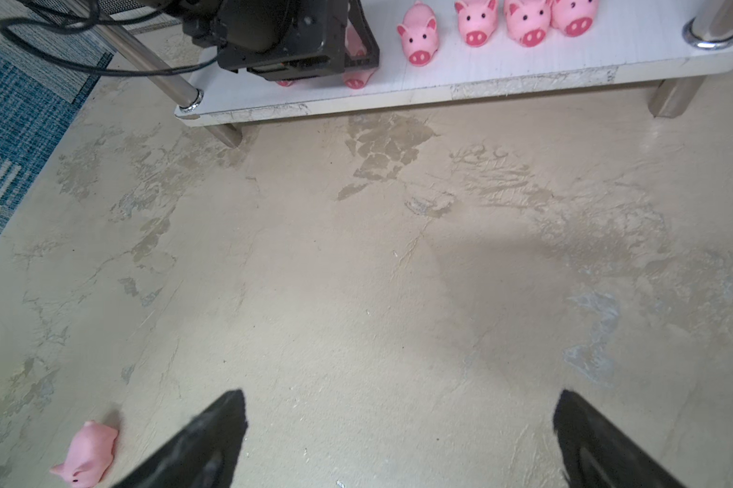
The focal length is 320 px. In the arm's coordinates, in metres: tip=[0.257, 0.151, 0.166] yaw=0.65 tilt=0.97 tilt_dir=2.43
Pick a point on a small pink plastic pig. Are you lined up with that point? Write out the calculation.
Small pink plastic pig: at (89, 458)
Going straight down, the gripper lands at: (461, 409)
Error right in the picture: about -0.313 m
Error up in the picture: about -0.033 m
Picture right, in the arm's axes = (cos(yaw), sin(yaw)) = (cos(0.65), sin(0.65)) = (0.796, 0.605)
Picture up, in the arm's axes = (-sin(yaw), cos(yaw)) = (-0.605, 0.796)
Move = error right * picture right + error up * picture up = -0.313 * (0.796, 0.605) + (-0.033) * (-0.605, 0.796) = (-0.229, -0.216) m
New position = tip + move = (0.257, 0.151) + (-0.229, -0.216) = (0.028, -0.065) m
Distance to move = sqrt((-0.229)^2 + (-0.216)^2) = 0.315 m
Lined up (within 0.02 m)? 0.315 >= 0.02, so no
